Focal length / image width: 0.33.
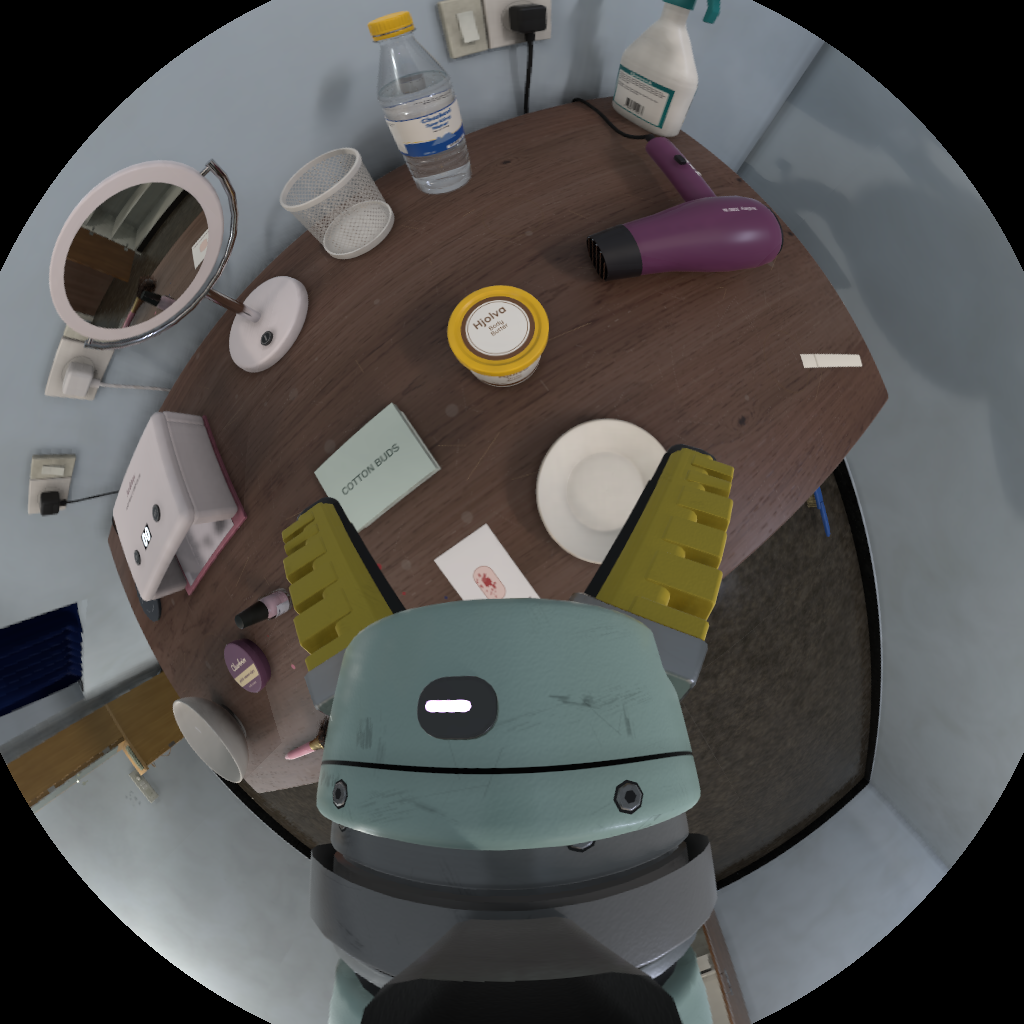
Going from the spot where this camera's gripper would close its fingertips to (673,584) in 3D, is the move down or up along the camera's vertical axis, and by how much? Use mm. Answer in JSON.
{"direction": "down", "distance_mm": 17}

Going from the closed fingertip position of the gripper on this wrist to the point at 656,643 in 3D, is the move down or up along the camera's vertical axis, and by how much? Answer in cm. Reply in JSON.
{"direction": "down", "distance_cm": 2.5}

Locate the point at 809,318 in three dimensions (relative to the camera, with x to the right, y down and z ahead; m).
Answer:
(0.332, -0.216, 0.232)

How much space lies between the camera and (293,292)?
0.809 ft

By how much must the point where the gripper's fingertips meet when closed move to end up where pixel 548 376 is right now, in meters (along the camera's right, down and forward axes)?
(0.033, -0.107, 0.142)

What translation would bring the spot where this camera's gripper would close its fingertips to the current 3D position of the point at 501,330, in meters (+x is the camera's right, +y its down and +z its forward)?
(-0.003, -0.121, 0.091)

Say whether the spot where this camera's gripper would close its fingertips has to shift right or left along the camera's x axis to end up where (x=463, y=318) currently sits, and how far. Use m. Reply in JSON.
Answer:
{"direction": "left", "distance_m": 0.030}

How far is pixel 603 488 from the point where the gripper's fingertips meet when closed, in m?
0.160

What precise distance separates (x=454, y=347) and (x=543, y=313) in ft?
0.214

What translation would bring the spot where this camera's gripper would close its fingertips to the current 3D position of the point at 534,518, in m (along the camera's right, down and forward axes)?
(0.022, 0.008, 0.154)

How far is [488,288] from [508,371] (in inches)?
2.65

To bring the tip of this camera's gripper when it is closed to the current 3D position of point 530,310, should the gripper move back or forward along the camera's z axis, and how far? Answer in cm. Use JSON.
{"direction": "forward", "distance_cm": 8.9}

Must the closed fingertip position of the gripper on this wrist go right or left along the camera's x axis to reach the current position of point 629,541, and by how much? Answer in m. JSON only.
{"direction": "right", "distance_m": 0.031}

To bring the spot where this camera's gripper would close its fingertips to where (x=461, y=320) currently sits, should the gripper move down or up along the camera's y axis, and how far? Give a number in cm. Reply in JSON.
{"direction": "up", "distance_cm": 13.1}

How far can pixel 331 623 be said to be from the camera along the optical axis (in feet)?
0.219

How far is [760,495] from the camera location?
0.258 metres

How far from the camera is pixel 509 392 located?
0.263m

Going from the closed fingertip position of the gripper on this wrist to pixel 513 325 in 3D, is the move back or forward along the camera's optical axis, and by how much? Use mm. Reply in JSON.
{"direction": "forward", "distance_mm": 90}

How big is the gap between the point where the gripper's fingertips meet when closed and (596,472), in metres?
0.158

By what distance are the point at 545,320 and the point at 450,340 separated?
0.066 meters
